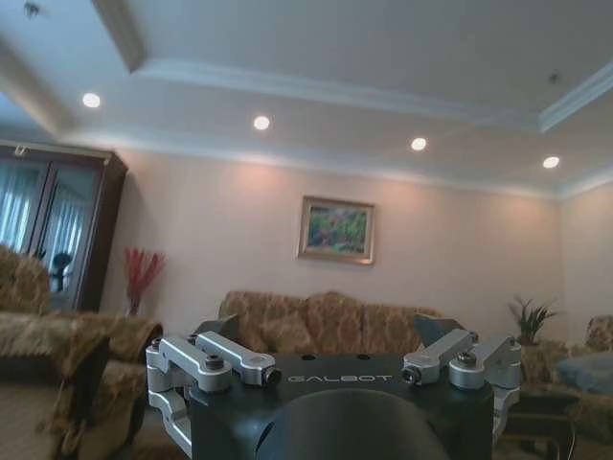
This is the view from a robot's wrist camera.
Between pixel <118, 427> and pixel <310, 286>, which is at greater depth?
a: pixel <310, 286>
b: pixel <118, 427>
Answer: a
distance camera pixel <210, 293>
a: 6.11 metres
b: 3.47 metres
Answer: b
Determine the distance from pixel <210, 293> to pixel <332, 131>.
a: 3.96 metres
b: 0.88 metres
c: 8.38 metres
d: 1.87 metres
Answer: d
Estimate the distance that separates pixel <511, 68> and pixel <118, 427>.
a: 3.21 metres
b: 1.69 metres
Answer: a
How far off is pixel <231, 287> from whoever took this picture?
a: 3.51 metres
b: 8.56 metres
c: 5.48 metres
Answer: a
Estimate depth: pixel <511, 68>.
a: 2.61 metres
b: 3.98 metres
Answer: a
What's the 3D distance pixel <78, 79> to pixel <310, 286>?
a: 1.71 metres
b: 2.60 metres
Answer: b
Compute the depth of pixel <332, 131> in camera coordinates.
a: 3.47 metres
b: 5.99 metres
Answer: a
